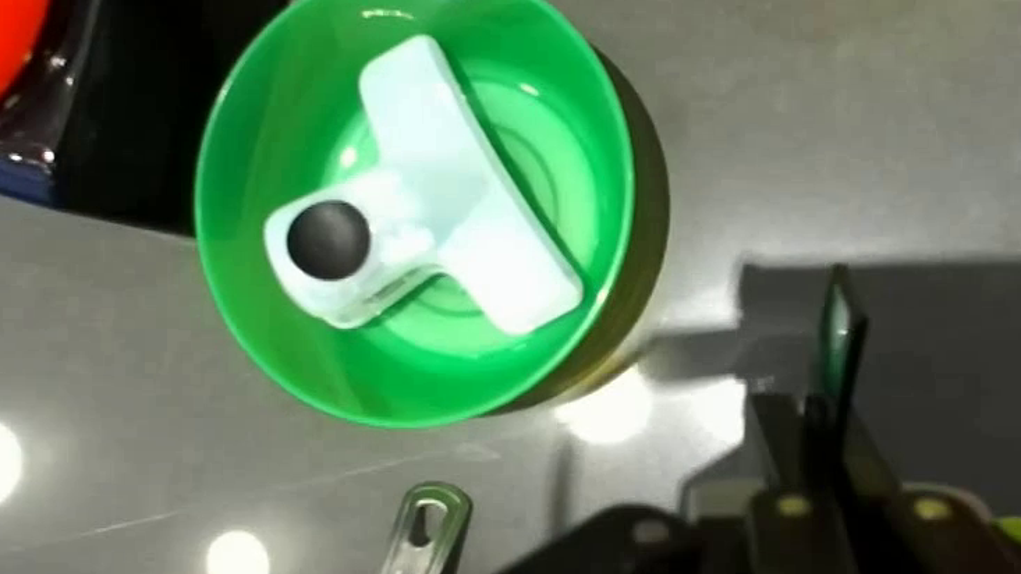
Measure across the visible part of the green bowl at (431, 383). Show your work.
Real size ≈ 13.2 cm
Opposite edges: (196, 235), (660, 146)
Size in pixels = √((660 − 196)² + (235 − 146)²) = 472 px
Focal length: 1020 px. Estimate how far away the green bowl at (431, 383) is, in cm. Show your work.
Distance from the camera = focal length × real size / size in pixels = 1020 × 13.2 / 472 = 28.5 cm
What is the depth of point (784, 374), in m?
0.290
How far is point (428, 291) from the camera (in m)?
0.307
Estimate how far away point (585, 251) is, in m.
0.297
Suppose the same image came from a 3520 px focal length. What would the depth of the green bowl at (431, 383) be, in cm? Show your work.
Distance from the camera = focal length × real size / size in pixels = 3520 × 13.2 / 472 = 98.4 cm
